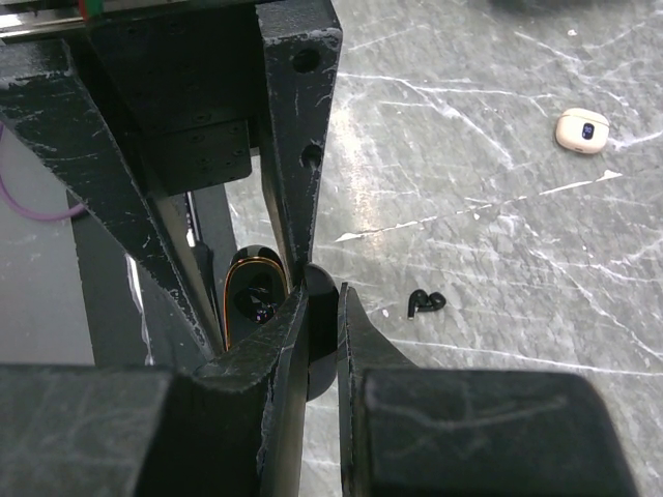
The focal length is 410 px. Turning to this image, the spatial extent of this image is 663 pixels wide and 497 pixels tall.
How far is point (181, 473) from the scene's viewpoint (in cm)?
3.9

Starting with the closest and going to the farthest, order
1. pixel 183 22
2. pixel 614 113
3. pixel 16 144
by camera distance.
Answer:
pixel 183 22, pixel 16 144, pixel 614 113

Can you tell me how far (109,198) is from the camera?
0.119m

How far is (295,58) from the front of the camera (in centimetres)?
10.7

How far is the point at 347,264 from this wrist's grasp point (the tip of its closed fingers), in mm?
275

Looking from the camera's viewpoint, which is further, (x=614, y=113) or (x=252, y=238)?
(x=614, y=113)

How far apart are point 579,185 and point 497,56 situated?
0.175 m

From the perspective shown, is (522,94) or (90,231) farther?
(522,94)

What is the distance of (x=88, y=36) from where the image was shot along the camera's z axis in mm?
97

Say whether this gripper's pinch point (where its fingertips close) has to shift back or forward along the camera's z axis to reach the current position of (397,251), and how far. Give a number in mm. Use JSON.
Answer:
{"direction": "forward", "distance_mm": 278}

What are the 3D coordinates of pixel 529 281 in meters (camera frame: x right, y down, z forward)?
(0.201, 0.037, 0.427)

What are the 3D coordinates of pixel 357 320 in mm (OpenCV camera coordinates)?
(5, 20, 109)

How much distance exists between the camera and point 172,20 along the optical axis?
0.099 meters

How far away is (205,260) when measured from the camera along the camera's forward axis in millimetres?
423

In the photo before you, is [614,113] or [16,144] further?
[614,113]

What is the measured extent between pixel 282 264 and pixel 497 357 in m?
0.335

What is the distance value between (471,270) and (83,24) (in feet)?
1.294

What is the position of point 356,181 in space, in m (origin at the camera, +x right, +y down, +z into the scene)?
(0.019, -0.069, 0.438)

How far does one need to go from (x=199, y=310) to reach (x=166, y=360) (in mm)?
288

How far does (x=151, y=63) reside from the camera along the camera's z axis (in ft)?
0.358

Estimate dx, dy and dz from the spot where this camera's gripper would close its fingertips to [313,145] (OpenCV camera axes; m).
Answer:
(-0.003, -0.051, -0.018)

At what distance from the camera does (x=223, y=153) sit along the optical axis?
16.5cm

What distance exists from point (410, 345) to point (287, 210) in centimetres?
30.7

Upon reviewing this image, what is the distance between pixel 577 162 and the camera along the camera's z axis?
1.478 feet

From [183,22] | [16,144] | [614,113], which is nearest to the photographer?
[183,22]

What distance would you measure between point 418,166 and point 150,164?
336 millimetres

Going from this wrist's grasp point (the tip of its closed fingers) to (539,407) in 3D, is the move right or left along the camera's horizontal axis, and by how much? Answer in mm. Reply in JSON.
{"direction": "right", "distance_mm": 21}
